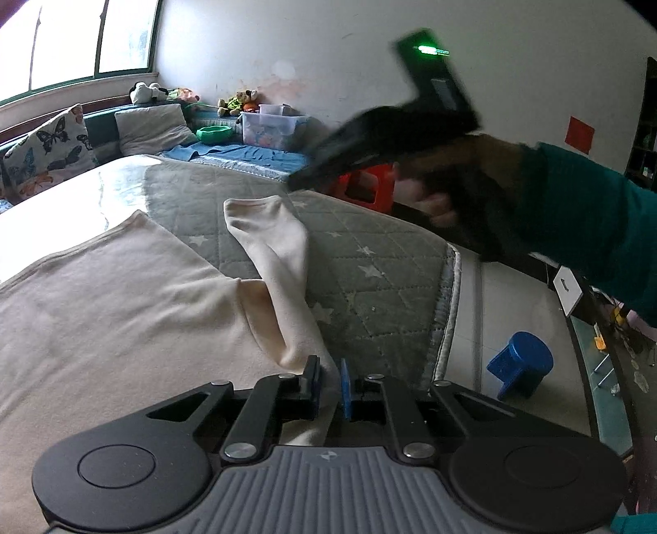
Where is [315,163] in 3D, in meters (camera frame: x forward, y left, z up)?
(0.234, 0.013, 0.103)

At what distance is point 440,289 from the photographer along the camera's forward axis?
292 millimetres

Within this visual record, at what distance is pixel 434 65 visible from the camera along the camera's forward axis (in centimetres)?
16.4

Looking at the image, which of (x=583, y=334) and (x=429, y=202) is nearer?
(x=429, y=202)

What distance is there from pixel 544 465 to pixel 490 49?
2.115 metres

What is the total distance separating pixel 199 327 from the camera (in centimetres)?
19.4

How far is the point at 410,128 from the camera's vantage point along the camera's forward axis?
0.180m

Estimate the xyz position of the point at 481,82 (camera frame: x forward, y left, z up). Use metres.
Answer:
(1.380, -0.913, 1.262)

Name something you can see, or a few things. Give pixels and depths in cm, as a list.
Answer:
- blue stool [522, 366]: 88.7 cm
- plastic box [273, 132]: 179.2 cm
- cream garment [103, 312]: 18.5 cm
- grey star-quilted mat [370, 263]: 30.8 cm

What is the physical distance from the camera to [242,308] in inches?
8.35

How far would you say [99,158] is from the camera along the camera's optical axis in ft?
4.717

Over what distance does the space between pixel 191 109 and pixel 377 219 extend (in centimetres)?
239.9

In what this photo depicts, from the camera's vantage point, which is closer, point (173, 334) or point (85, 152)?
point (173, 334)

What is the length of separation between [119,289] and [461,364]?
1.195 m

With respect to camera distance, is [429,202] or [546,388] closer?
[429,202]

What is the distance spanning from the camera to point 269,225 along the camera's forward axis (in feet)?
1.068

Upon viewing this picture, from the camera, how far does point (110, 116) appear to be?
1405 mm

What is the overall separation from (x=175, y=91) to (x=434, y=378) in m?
2.825
